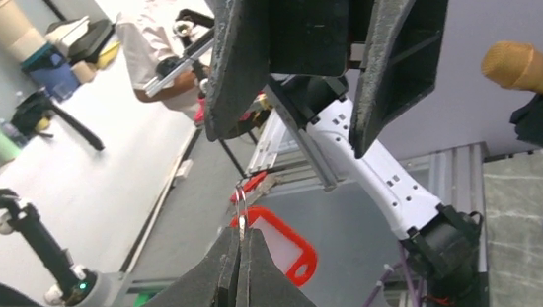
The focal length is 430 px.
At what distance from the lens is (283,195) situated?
3.250 ft

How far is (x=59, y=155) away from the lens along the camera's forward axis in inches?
97.08

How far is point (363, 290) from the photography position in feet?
2.246

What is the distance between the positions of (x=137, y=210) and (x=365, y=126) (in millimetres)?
2886

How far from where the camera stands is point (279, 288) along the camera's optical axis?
0.088m

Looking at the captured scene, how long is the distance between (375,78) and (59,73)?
9.555ft

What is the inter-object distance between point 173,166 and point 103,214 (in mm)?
749

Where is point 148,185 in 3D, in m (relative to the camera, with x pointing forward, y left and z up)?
(2.983, 0.866, -0.224)

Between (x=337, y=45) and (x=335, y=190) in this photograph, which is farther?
(x=335, y=190)

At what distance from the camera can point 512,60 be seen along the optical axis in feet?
1.478

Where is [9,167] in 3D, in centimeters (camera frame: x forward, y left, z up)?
(221.2, 138.6, -7.3)

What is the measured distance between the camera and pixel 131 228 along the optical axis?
9.093ft

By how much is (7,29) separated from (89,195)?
107.9 centimetres

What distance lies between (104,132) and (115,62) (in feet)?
1.799

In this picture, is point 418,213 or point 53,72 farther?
point 53,72

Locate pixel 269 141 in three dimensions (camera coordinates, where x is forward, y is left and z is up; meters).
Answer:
(1.218, 0.008, 0.032)

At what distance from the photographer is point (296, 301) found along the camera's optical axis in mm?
81

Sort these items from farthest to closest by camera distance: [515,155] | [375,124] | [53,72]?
[53,72] → [515,155] → [375,124]

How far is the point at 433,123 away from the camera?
2.628 ft

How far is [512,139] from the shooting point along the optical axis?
2.533 feet

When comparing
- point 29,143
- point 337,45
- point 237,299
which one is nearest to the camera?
point 237,299

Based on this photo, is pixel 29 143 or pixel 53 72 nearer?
pixel 29 143
